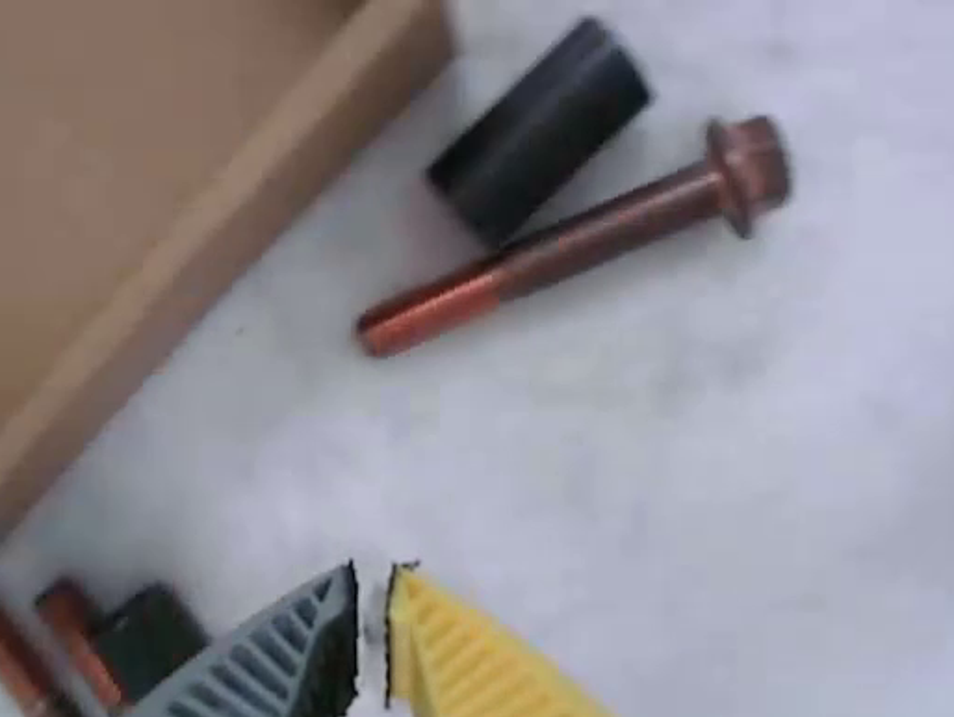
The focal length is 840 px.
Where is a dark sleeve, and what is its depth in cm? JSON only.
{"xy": [154, 639], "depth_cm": 18.5}
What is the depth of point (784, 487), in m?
0.169
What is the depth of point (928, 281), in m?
0.156
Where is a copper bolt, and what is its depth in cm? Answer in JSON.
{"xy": [580, 242], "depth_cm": 15.8}
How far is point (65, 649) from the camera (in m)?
0.187
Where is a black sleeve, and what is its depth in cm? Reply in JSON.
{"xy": [541, 129], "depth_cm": 15.2}
